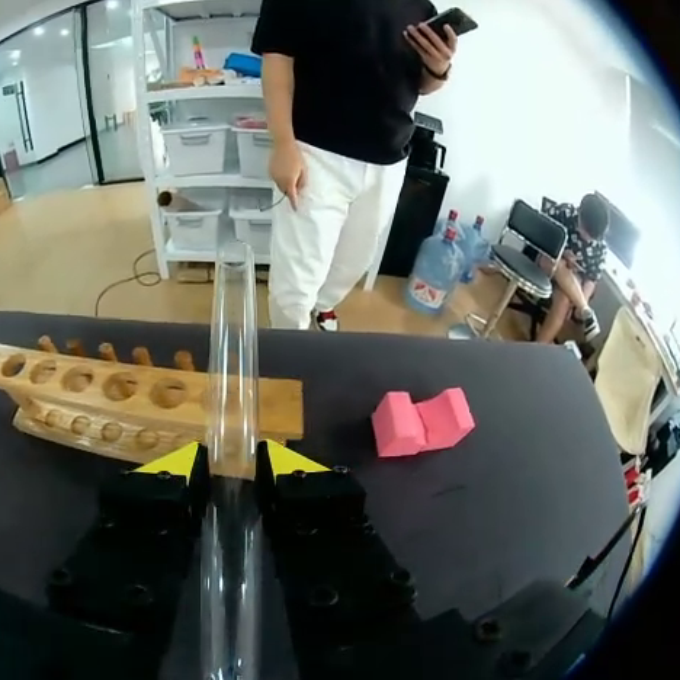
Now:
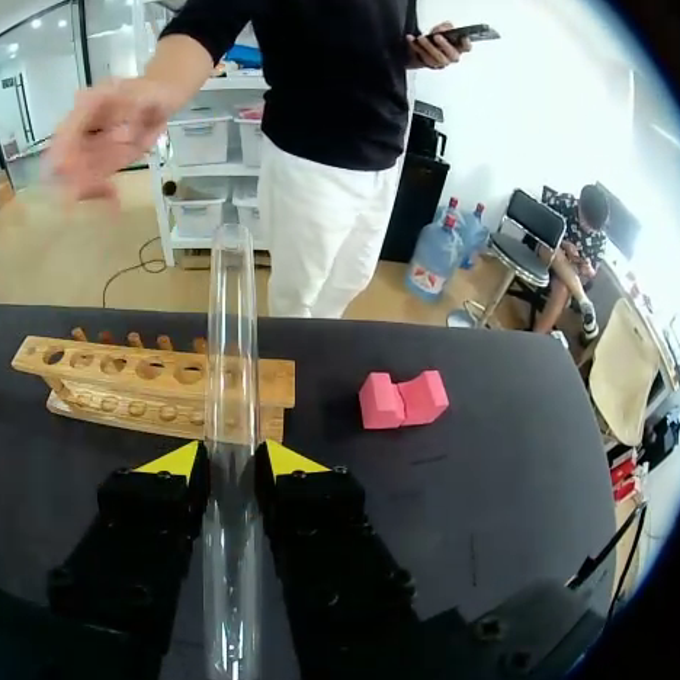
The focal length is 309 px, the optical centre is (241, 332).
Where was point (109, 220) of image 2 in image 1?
[104, 231]
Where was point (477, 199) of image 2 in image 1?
[476, 212]
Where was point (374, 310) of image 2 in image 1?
[373, 325]
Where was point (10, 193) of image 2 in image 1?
[7, 202]
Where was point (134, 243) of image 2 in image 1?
[129, 255]
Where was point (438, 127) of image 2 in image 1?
[437, 138]
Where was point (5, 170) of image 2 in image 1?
[2, 179]
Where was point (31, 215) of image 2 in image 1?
[27, 224]
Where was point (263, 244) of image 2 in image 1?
[264, 258]
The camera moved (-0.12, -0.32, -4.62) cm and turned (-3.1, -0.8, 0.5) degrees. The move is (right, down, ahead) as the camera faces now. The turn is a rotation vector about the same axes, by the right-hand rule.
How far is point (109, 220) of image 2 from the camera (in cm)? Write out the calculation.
Match in image 1: (104, 231)
Lens distortion: too large to triangulate
Estimated depth ≈ 211.6 cm
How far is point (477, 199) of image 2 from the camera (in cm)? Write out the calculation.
Match in image 1: (476, 212)
Lens distortion: too large to triangulate
Estimated depth ≈ 153.5 cm
